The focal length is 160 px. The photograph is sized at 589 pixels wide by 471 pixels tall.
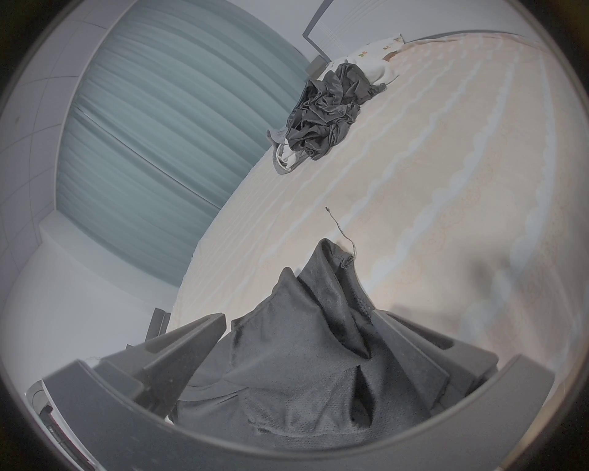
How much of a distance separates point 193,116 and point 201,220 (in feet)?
3.568

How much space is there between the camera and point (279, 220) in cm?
30.5

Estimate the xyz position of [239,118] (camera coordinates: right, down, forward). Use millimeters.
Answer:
(-501, -1065, 1199)

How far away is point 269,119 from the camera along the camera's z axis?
4.132ft

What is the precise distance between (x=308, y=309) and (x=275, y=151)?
0.439 metres

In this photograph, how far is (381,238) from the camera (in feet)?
0.447

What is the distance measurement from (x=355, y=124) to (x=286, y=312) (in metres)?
0.373

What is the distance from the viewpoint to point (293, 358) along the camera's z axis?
0.111 metres

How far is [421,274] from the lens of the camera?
0.313 feet

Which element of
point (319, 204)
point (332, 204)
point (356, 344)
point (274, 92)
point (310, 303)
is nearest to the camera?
point (356, 344)

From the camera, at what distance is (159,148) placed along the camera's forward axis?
3.727ft

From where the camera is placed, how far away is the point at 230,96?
3.488 ft

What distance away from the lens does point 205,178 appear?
4.700ft

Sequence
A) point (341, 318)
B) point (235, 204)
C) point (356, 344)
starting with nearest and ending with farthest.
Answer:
point (356, 344) < point (341, 318) < point (235, 204)

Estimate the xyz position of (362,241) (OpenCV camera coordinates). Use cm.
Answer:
(6.7, 0.6, 15.0)

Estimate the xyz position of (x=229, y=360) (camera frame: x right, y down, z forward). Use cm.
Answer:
(-8.9, 17.1, 17.5)

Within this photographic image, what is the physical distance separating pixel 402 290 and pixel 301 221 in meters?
0.173

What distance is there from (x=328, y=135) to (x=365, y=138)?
0.324 ft

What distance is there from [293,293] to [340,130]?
12.70 inches

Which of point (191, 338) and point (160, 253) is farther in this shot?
point (160, 253)

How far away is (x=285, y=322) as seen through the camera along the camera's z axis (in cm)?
14.7

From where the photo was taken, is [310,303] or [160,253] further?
[160,253]

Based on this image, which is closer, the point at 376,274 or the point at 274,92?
the point at 376,274
